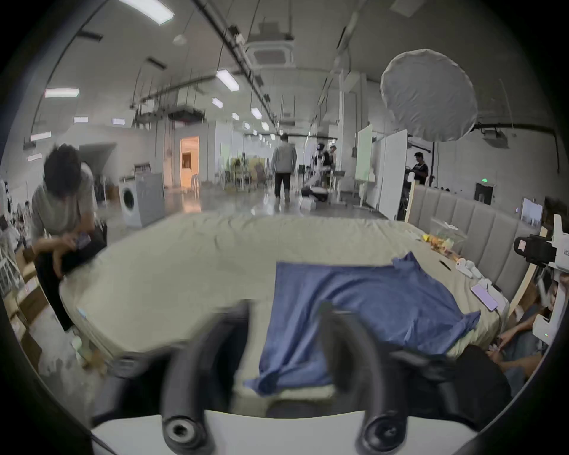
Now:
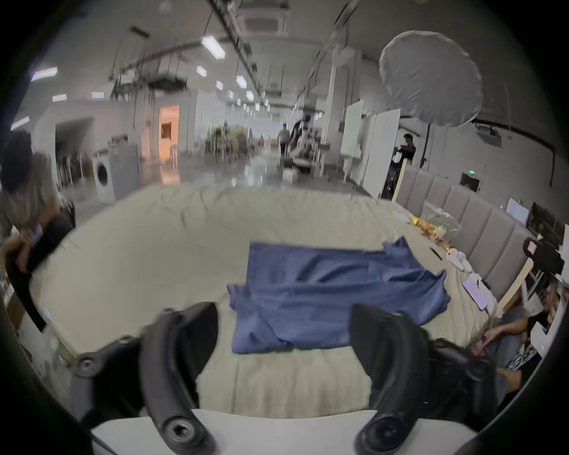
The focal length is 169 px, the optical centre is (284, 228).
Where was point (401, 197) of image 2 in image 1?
[412, 216]
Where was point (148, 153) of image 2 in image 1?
[170, 182]
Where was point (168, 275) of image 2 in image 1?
[207, 286]
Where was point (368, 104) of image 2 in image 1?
[378, 126]
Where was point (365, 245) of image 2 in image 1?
[376, 261]
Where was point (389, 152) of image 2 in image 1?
[401, 173]
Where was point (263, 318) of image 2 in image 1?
[289, 318]
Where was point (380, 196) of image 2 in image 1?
[396, 218]
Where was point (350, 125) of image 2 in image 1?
[362, 150]
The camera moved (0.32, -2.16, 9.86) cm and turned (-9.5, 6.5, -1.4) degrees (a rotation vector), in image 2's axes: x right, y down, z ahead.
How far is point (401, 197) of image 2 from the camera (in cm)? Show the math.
In image 1: (412, 216)
Lens distortion: too large to triangulate
Estimated depth ≈ 113.2 cm
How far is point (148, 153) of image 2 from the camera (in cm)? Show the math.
In image 1: (170, 182)
Lens distortion: too large to triangulate
Estimated depth ≈ 504.2 cm
